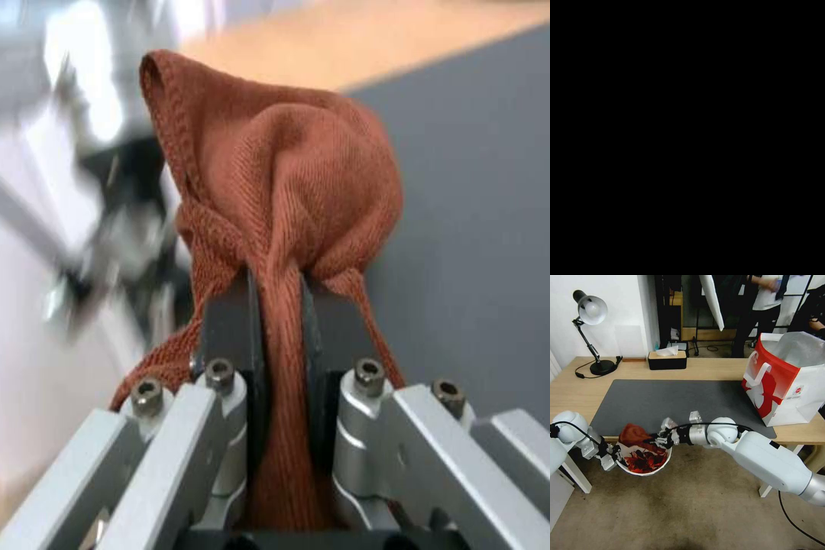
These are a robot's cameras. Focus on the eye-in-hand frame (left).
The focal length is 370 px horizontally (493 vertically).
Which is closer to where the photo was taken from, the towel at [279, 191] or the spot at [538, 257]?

The towel at [279, 191] is nearer the lens.

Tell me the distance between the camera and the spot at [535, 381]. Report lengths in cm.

Its depth is about 18.3 centimetres.

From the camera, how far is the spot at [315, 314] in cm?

Somewhere near 10.4 centimetres.

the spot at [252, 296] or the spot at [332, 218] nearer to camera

The spot at [252, 296] is closest.

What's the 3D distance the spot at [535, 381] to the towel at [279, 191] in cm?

Somewhere around 14.3 centimetres.

